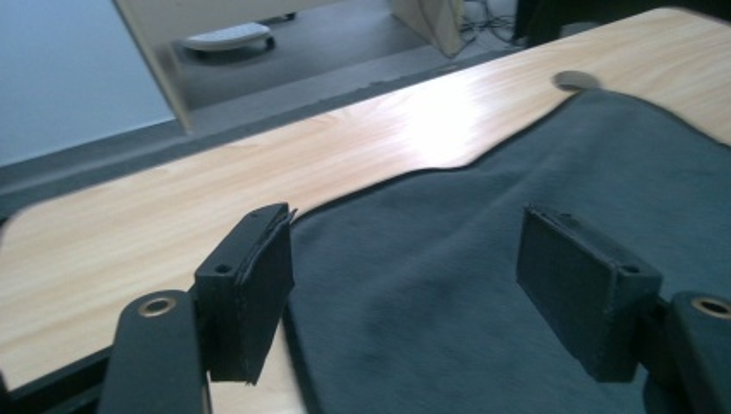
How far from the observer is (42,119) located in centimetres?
117.7

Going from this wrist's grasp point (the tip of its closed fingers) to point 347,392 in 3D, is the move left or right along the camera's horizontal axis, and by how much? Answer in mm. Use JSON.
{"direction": "left", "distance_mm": 20}

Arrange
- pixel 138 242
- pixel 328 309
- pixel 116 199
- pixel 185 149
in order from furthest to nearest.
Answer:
pixel 185 149
pixel 116 199
pixel 138 242
pixel 328 309

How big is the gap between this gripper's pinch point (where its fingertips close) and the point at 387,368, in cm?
13.2

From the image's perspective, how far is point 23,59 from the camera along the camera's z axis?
1057 mm

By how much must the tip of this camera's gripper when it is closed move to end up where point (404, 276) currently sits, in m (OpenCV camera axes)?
(0.016, 0.040, 0.139)

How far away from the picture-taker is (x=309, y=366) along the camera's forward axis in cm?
21.7

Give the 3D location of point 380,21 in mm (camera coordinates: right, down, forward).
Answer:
(72, -947, 1904)

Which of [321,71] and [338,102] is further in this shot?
[321,71]

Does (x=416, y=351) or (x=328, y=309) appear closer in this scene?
(x=416, y=351)

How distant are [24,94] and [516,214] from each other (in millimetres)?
1452

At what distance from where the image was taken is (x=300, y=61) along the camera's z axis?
167.8cm

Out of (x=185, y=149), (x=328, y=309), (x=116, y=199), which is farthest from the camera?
(x=185, y=149)

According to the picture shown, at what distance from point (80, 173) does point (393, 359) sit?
1.46 m

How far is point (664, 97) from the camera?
369 mm

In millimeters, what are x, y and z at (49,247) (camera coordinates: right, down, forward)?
(-248, 32, 291)

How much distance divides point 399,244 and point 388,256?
13 mm

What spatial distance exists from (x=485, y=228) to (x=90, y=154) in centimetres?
147.8

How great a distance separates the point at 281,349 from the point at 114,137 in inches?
55.13

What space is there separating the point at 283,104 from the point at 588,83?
1.23 metres

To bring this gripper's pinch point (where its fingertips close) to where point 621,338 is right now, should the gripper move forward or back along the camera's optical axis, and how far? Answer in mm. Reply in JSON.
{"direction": "back", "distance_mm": 48}

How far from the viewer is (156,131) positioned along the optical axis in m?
1.34

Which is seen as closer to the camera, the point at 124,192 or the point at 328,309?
the point at 328,309

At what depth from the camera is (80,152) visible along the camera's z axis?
1.28 meters

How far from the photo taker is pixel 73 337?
0.783 feet

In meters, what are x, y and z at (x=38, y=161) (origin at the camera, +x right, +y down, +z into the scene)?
(-1.105, -0.155, 1.252)

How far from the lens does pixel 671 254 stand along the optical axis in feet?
0.81
